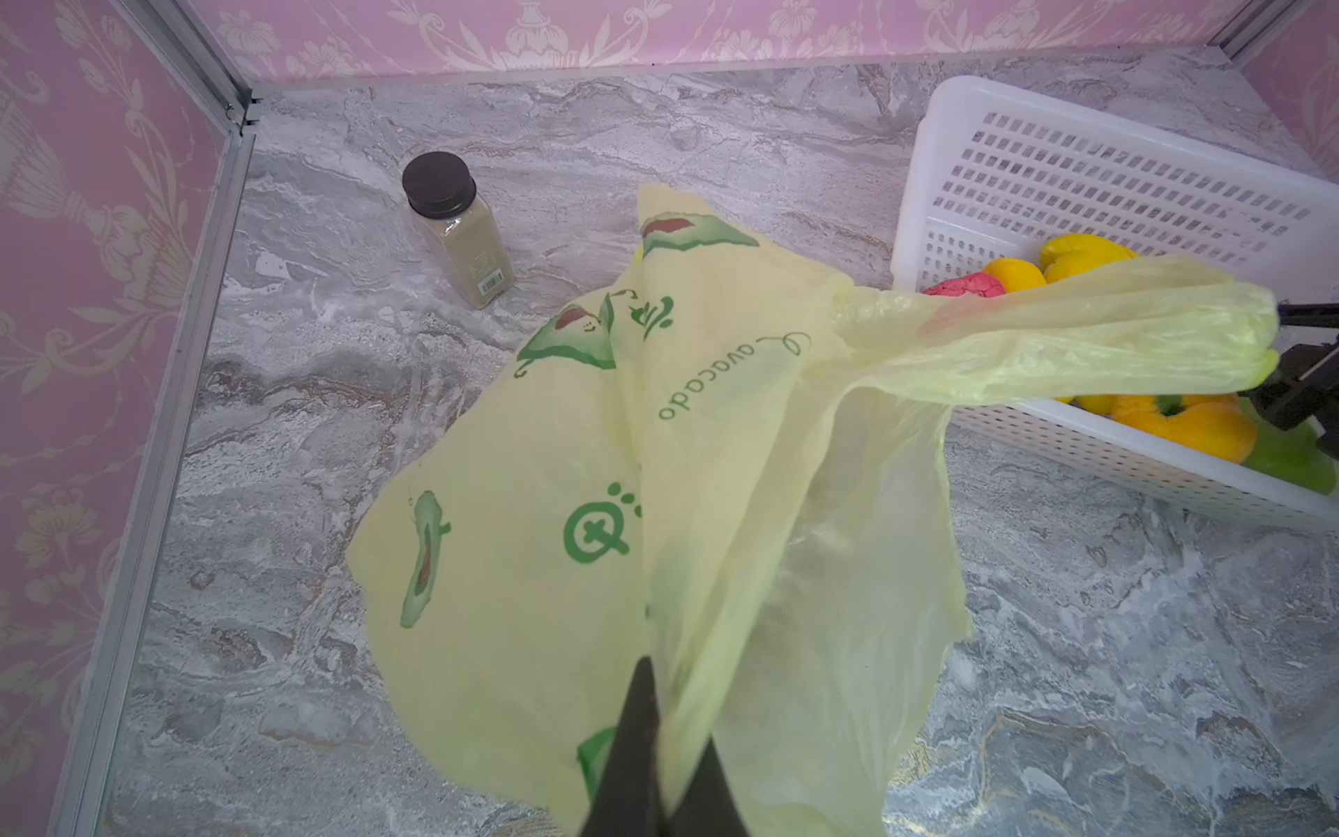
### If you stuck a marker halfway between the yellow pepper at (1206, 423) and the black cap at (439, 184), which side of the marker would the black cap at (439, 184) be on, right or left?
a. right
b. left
b. left

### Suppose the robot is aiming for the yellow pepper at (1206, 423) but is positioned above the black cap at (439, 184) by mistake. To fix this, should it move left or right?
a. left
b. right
b. right

